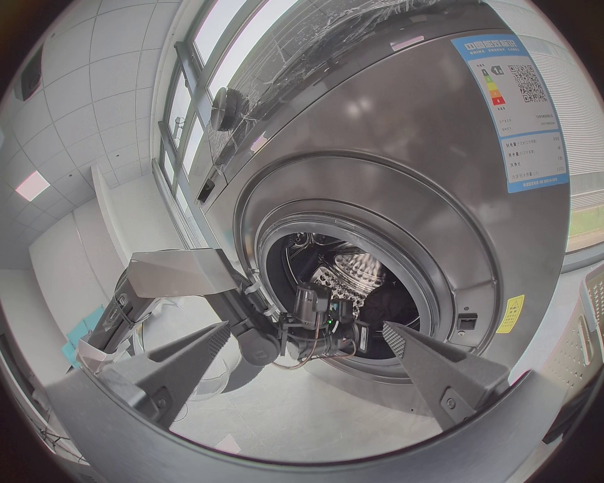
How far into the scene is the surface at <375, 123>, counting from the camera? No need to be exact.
Its depth is about 10 cm.
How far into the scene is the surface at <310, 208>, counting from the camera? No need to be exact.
Its depth is about 19 cm.
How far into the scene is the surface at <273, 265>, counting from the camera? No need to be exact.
Its depth is about 33 cm.
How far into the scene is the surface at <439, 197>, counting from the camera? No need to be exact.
Its depth is about 10 cm.
